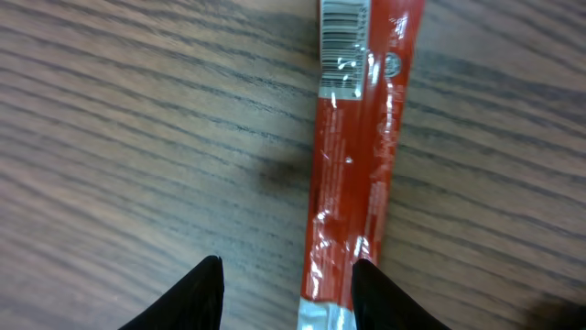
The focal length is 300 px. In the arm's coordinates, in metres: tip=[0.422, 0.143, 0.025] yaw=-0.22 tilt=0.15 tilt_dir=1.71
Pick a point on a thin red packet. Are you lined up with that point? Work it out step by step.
Thin red packet: pixel (369, 27)
Where the gripper would land: (294, 225)
Gap right in the picture ~ 0.025 m
Gap up in the picture ~ 0.076 m
Picture right, in the arm's axes = (cos(yaw), sin(yaw)) = (cos(-0.22), sin(-0.22)) = (0.976, -0.218)
Picture up, in the arm's axes = (-sin(yaw), cos(yaw)) = (0.218, 0.976)
Move = gap right * picture right + gap up * picture up = 0.025 * (0.976, -0.218) + 0.076 * (0.218, 0.976) = (0.041, 0.069) m
Goal = tip + move = (0.422, 0.143) + (0.041, 0.069) = (0.463, 0.212) m
Distance to move = sqrt(0.041**2 + 0.069**2) = 0.080 m
Lined up (within 0.02 m)? 0.080 >= 0.02, so no
